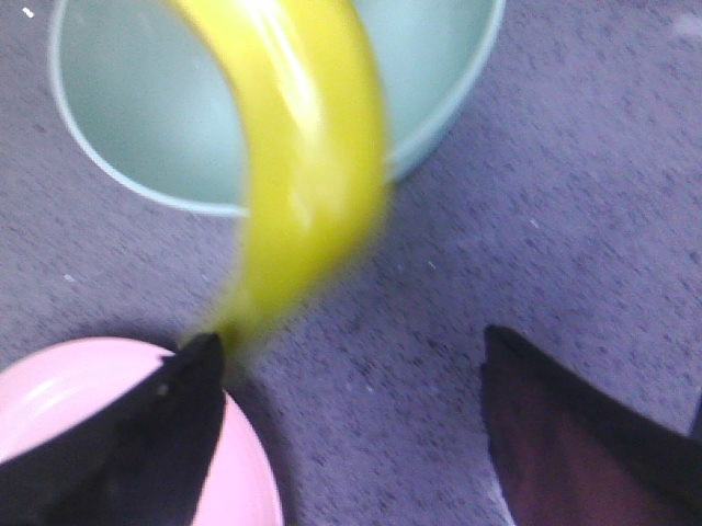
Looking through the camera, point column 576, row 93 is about 285 millimetres away.
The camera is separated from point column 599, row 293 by 259 millimetres.
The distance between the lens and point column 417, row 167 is 290 millimetres.
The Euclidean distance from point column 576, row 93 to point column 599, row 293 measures 105 millimetres.
